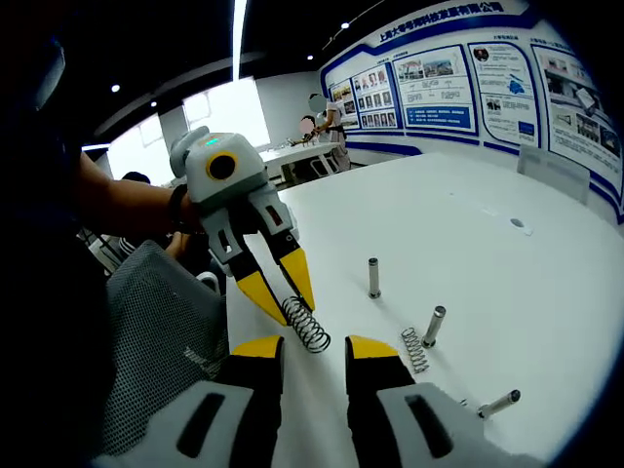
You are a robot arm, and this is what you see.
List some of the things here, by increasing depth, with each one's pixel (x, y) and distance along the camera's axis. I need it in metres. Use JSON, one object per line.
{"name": "silver metal pin", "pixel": [428, 340], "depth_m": 0.171}
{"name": "silver metal pin", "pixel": [374, 292], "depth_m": 0.249}

